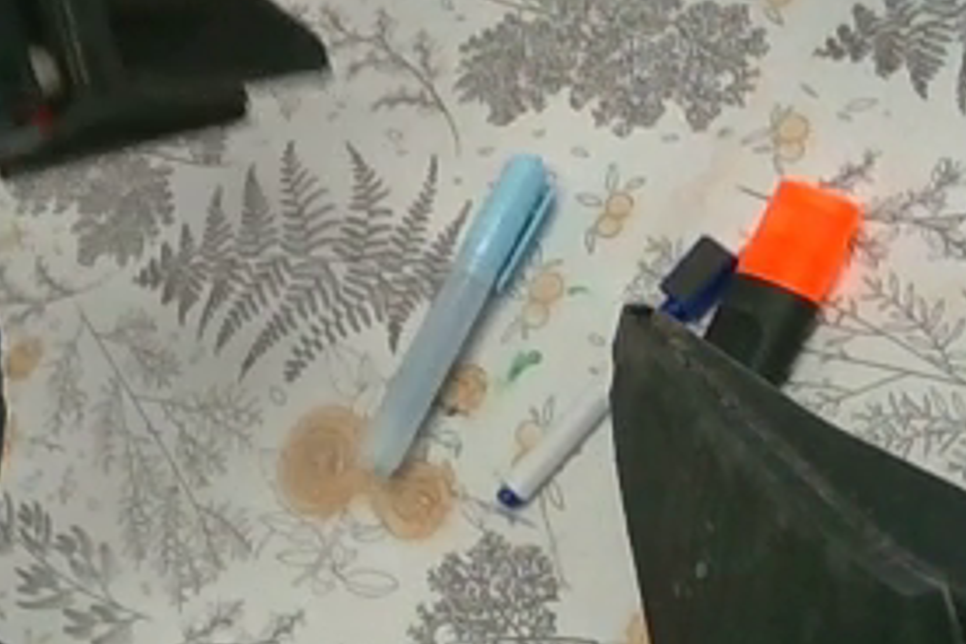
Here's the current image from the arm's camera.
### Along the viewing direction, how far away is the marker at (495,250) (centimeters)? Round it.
46 centimetres

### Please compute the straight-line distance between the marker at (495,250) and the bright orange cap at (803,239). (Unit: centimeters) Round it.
10 centimetres

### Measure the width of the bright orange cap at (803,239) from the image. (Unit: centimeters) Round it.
3 centimetres

